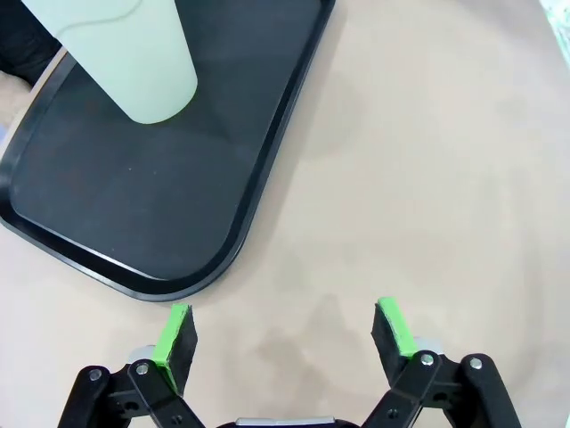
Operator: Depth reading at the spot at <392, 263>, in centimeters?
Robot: 19.2
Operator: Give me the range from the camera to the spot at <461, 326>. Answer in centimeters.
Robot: 17.7
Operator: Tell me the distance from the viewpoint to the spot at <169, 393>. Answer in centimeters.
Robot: 8.0
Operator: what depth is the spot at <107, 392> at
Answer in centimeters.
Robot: 8.0
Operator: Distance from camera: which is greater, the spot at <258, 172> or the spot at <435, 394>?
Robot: spot at <258, 172>
